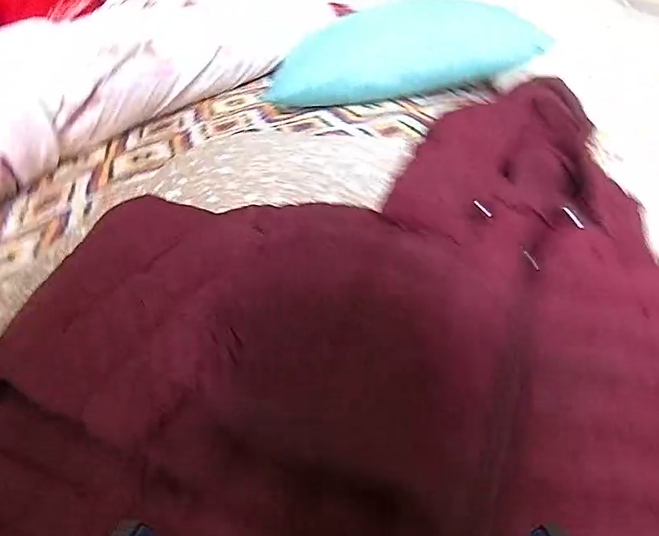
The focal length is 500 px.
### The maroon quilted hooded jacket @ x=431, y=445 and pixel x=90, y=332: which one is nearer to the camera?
the maroon quilted hooded jacket @ x=431, y=445

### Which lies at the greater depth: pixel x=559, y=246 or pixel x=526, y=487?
pixel x=559, y=246

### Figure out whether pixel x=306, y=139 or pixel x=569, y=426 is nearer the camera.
pixel x=569, y=426

